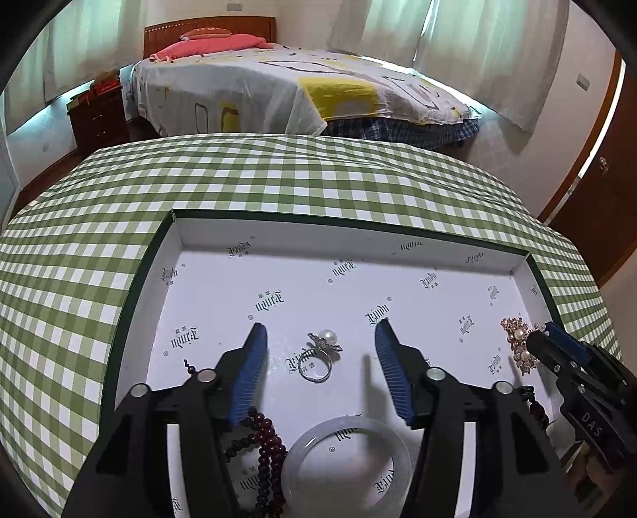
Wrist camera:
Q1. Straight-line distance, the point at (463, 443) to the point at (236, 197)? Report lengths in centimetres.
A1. 23.3 cm

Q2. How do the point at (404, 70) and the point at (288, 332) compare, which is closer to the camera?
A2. the point at (288, 332)

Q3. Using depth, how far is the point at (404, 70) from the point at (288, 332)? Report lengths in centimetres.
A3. 182.5 cm

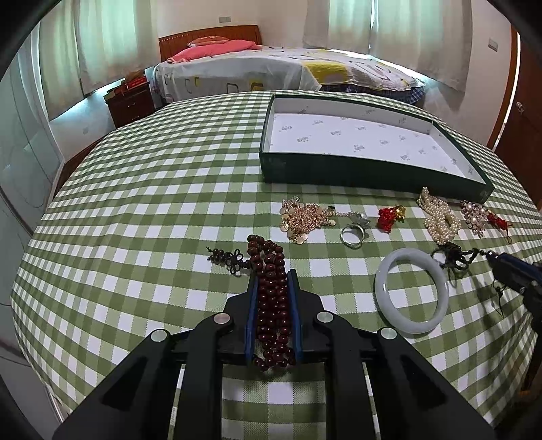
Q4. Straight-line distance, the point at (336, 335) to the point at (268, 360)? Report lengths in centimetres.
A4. 4.6 cm

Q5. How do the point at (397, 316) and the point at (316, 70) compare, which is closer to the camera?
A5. the point at (397, 316)

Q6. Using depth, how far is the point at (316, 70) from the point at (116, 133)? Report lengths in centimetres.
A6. 59.9 cm

